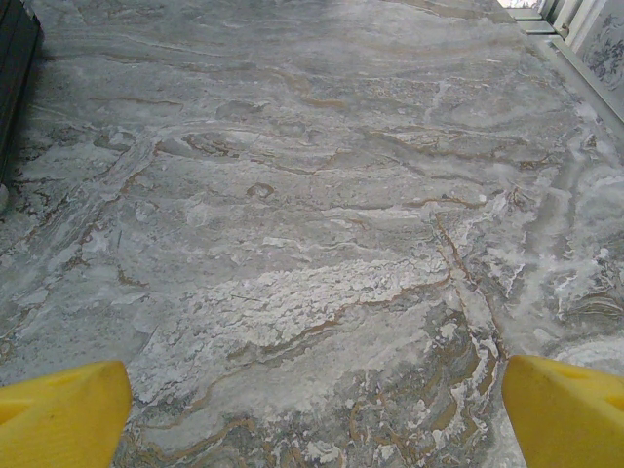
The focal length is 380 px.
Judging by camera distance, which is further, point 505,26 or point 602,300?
point 505,26

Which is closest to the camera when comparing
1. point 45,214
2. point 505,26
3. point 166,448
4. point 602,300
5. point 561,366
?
point 561,366

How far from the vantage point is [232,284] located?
177 mm

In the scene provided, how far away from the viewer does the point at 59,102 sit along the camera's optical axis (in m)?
0.261

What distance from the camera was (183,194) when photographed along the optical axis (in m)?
0.211

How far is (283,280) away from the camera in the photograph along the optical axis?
179 millimetres

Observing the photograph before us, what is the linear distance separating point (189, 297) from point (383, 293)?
0.089 meters

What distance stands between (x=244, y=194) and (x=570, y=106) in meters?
0.238

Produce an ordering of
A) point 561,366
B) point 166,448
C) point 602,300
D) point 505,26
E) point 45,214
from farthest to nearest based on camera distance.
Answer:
point 505,26, point 45,214, point 602,300, point 166,448, point 561,366

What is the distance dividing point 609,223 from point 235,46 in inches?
11.38

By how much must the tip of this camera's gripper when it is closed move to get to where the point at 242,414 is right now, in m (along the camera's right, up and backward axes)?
(-0.028, -0.033, -0.050)

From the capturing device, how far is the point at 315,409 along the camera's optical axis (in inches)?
5.70

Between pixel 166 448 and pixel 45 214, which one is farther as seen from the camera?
pixel 45 214

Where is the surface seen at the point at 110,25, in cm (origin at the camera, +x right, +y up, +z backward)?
(-17.7, 18.3, -33.0)

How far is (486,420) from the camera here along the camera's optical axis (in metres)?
0.143

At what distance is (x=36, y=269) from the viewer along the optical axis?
0.592ft

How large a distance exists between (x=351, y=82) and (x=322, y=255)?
15.6 centimetres

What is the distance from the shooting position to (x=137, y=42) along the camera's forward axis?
0.313 meters

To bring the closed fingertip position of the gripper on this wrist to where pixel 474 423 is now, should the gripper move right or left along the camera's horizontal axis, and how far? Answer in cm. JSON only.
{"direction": "right", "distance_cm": 6.0}

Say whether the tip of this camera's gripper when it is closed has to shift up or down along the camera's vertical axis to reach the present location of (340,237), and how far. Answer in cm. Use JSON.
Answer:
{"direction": "up", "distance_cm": 3.4}

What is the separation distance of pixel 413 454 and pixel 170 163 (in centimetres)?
19.4

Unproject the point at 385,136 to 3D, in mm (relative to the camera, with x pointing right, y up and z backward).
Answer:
(46, 62, -243)

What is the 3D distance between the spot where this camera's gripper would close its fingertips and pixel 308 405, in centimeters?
6.1

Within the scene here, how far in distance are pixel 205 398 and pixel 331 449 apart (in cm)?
5.2

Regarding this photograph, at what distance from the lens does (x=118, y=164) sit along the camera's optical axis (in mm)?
225

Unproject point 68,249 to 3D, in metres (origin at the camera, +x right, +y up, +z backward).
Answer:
(-0.122, -0.007, -0.188)
